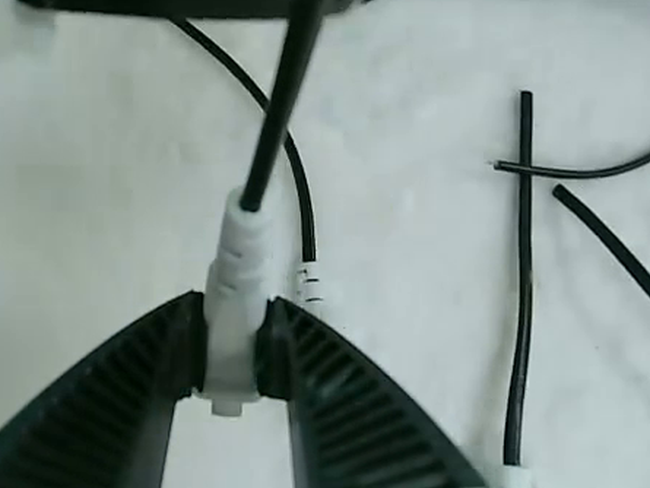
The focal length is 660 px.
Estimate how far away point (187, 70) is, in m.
0.247
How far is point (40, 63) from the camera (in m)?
0.243
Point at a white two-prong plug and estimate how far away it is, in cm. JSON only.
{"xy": [232, 323], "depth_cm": 12.3}
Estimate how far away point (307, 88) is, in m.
0.248
